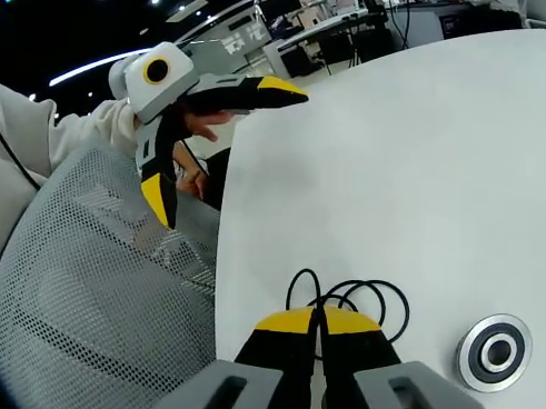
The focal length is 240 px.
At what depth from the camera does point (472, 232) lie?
112 millimetres

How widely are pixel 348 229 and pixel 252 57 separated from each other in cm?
502.3

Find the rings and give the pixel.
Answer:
(355, 296)

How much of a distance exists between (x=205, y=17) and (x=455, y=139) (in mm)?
5603

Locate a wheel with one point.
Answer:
(495, 350)

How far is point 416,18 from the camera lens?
1244 mm

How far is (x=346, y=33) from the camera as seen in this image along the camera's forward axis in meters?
2.477

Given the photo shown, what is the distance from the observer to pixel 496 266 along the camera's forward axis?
0.292 feet

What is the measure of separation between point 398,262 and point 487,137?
158 millimetres

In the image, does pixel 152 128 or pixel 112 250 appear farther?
pixel 152 128

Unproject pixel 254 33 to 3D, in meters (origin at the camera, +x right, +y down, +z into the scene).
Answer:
(-0.527, -3.391, 3.834)

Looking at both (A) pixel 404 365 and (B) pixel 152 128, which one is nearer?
(A) pixel 404 365

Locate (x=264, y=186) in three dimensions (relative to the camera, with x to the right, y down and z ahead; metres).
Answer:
(-0.010, -0.021, 0.270)

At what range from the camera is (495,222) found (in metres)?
0.104

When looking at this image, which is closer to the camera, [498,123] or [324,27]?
[498,123]

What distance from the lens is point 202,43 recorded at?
161.98 inches

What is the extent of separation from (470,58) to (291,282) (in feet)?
1.588

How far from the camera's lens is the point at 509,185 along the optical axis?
0.109 m

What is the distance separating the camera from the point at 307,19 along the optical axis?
3.160 m
